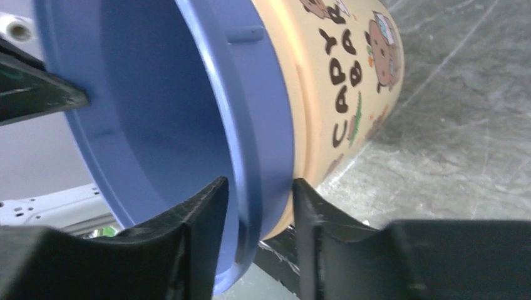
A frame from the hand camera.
| the bucket at (225, 97) separation from fingertips (mm) | 60 |
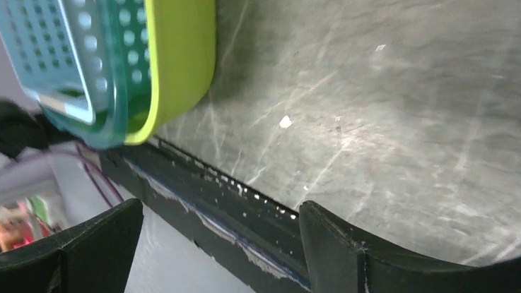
| the light blue perforated basket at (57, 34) separation from fingertips (mm) | 343 |
